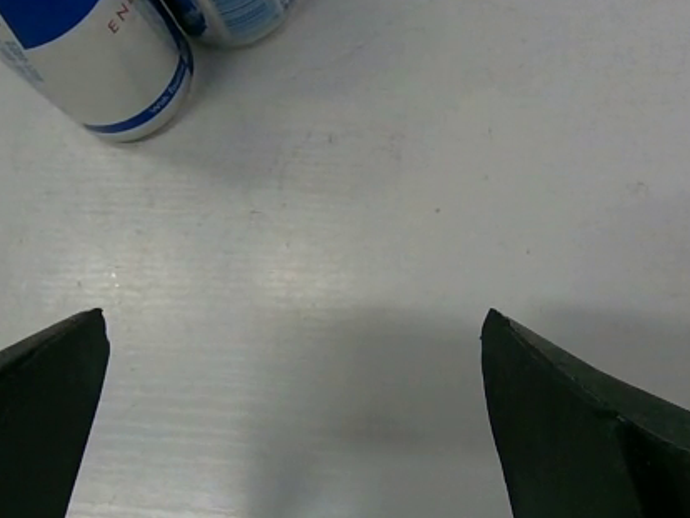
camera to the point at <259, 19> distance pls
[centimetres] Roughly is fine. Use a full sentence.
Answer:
From the viewpoint of this photo, the point at <259, 19> is 23 centimetres away.
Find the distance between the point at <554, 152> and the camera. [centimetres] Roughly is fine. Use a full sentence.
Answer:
Looking through the camera, the point at <554, 152> is about 21 centimetres away.
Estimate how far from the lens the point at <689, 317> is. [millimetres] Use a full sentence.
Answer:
The distance from the camera to the point at <689, 317> is 196 millimetres.
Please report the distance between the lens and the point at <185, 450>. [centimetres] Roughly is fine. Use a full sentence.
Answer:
The distance from the camera to the point at <185, 450> is 21 centimetres.
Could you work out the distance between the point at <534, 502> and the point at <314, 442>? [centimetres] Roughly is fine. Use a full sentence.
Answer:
The point at <534, 502> and the point at <314, 442> sit about 10 centimetres from each other.
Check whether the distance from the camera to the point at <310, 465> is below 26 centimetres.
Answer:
yes
